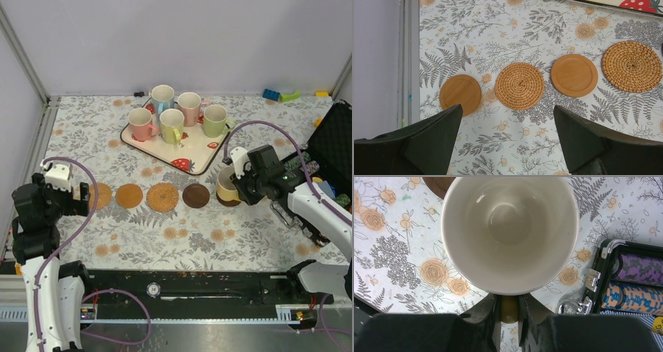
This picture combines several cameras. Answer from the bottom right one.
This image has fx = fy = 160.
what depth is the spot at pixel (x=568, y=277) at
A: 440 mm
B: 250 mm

B

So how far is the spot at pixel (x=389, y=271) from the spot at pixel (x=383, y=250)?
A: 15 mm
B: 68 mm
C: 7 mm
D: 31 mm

D

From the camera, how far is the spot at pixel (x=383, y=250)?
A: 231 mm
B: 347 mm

A

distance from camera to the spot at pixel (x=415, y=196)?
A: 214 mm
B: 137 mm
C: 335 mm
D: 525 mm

A

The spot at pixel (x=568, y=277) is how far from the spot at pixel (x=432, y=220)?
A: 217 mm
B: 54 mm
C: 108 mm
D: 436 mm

A

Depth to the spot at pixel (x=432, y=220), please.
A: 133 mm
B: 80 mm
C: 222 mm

C

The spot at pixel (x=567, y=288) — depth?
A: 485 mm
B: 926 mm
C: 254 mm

C

